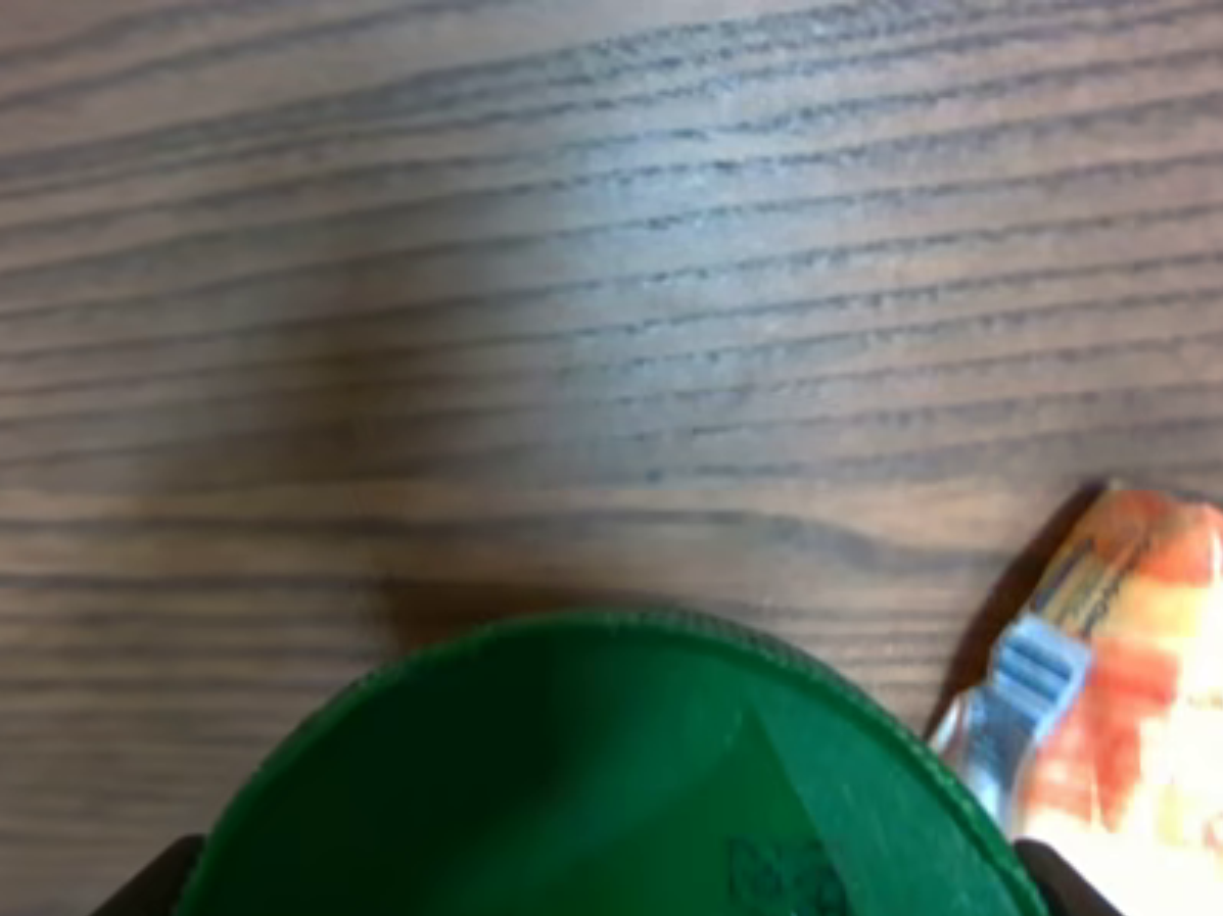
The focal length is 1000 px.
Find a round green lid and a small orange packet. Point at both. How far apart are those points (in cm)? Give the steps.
Round green lid: pixel (602, 871), depth: about 7.1 cm
Small orange packet: pixel (1181, 733), depth: about 14.4 cm
Difference across the image: about 8.9 cm
Depth difference = 14.4 - 7.1 = 7.3 cm
Total distance = sqrt(difference across the image^2 + depth difference^2) = sqrt(8.9^2 + 7.3^2) = 11.5 cm
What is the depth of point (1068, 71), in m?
0.152
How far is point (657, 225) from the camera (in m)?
0.153
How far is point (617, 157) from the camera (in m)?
0.150
